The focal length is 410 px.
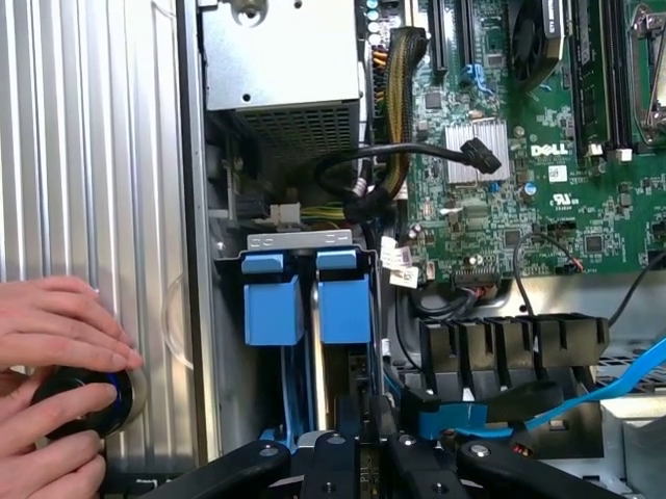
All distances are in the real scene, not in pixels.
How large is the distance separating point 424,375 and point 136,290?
0.247 meters

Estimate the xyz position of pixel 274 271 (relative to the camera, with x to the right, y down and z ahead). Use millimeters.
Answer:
(-24, 7, 171)

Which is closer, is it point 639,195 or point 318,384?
point 318,384

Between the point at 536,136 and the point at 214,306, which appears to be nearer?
the point at 214,306

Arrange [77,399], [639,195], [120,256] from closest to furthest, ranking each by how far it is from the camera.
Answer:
[77,399] → [639,195] → [120,256]

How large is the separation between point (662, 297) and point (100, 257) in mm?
454

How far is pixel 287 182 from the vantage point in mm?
293

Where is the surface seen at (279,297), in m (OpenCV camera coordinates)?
(-0.022, 0.018, 0.174)

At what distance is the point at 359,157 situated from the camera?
231 millimetres

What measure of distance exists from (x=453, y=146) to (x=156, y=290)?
264 mm

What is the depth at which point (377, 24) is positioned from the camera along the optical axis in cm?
30.5

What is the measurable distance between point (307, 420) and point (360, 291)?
72 mm

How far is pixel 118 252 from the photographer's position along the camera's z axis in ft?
1.135

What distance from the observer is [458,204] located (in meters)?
0.306

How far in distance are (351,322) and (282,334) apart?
0.096 feet

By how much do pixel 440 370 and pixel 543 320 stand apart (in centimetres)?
6.6

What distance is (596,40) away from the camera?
0.904ft

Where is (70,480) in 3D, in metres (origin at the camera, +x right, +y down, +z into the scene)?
(-0.161, 0.139, 0.248)

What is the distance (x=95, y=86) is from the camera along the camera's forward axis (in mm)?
350

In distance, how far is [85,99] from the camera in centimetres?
35.0

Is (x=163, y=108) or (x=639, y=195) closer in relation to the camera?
(x=639, y=195)

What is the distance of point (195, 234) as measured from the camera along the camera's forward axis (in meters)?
0.162

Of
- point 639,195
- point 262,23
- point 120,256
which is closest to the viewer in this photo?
point 262,23
